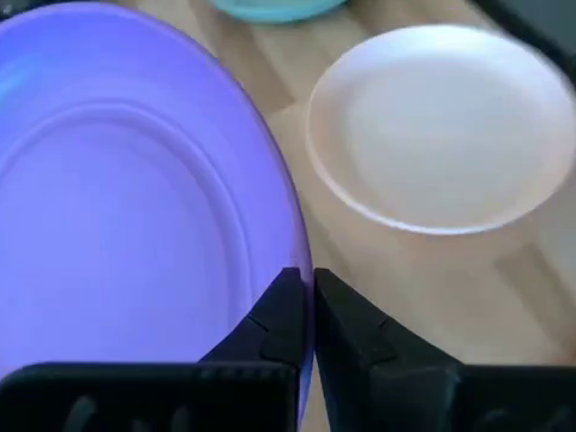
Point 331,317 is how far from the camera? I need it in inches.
3.1 inches.
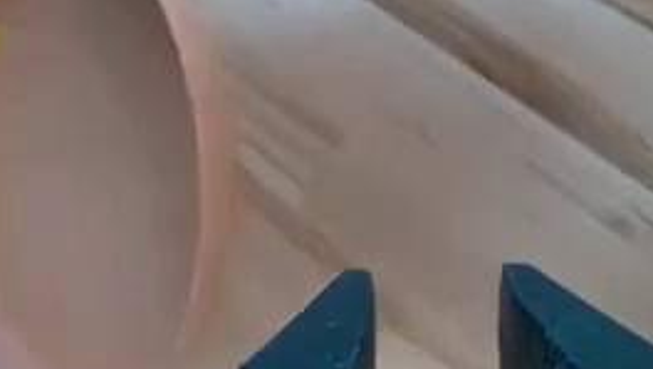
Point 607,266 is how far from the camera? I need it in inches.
10.8 inches.
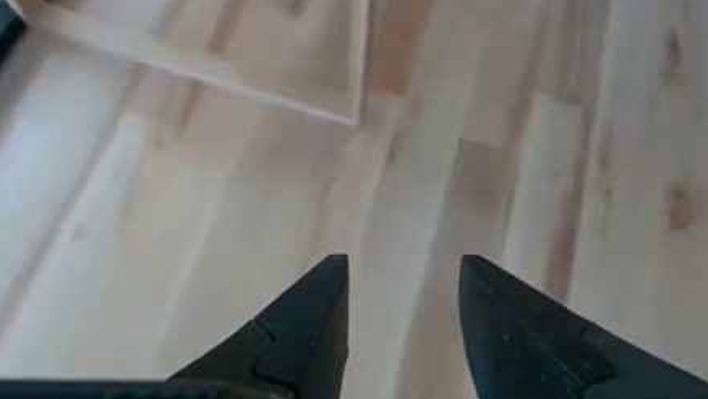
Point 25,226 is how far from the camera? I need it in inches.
13.0 inches.
